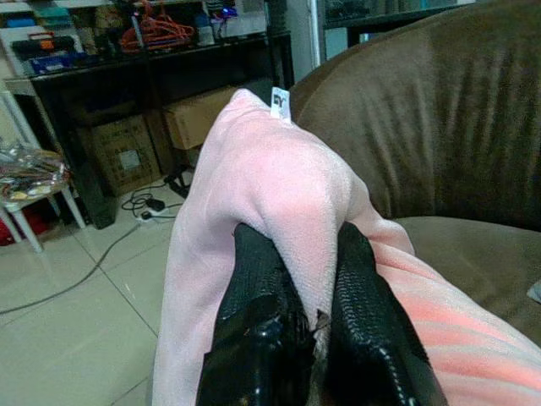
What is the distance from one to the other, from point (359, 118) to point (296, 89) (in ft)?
0.42

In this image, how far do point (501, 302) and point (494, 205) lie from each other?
9.48 inches

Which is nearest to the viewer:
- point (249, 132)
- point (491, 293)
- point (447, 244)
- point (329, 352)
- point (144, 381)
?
point (329, 352)

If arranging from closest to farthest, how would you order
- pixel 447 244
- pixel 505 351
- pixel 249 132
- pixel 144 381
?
pixel 505 351 < pixel 249 132 < pixel 447 244 < pixel 144 381

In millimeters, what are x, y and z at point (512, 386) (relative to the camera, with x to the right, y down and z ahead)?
(59, 45, 84)

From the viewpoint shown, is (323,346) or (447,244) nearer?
(323,346)

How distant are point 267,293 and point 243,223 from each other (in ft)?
0.10

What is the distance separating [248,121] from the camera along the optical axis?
155 mm

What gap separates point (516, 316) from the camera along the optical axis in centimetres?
39.2

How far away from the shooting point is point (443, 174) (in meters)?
0.62

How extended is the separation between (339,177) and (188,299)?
7.9 centimetres

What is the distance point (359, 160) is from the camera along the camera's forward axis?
0.60 m

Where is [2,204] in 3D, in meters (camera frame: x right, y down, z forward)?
(-1.074, 0.012, 1.364)

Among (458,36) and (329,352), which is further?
(458,36)

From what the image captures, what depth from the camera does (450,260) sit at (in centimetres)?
50.2

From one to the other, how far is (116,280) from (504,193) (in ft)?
3.90

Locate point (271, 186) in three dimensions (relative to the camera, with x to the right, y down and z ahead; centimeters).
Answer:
(0.0, -0.3, 8.1)

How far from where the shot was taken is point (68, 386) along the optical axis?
874 millimetres

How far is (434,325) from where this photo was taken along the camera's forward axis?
4.01 inches

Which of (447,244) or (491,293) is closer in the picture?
(491,293)

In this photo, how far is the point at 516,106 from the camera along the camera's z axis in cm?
54.6

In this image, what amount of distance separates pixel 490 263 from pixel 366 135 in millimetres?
275

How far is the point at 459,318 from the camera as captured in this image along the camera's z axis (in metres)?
0.11
